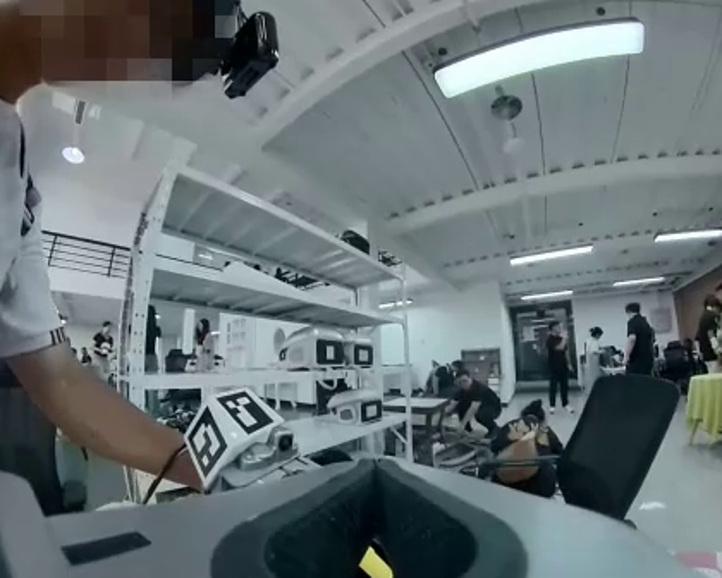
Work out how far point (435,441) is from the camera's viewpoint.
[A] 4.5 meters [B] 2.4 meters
[B]
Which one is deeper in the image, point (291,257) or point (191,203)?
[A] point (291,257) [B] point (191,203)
[A]
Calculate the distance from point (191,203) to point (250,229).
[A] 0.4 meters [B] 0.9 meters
[A]
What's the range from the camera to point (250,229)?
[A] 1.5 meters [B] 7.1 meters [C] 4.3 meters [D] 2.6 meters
[A]
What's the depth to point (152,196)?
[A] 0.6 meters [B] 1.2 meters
[B]
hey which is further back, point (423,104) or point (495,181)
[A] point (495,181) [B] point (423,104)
[A]
